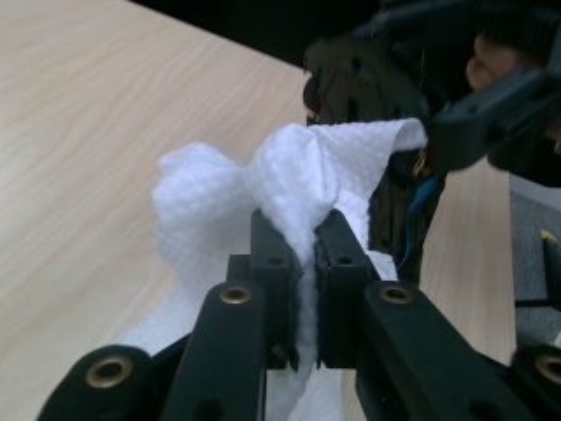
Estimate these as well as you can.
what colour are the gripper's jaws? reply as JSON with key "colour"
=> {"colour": "black"}
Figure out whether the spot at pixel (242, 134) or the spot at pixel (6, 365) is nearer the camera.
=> spot at pixel (6, 365)
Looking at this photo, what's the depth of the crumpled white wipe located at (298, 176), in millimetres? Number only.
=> 96
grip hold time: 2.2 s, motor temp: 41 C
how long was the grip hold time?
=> The grip hold time was 2.2 s.
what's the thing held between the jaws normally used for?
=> Wiping or cleaning things.
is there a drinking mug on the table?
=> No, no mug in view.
